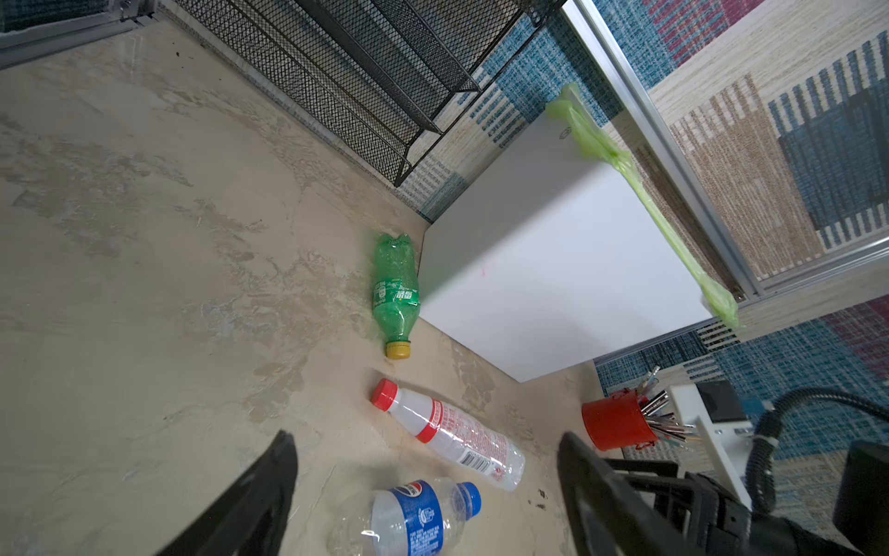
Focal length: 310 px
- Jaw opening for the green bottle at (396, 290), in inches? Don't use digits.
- two inches
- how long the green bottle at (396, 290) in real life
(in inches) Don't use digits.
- six inches
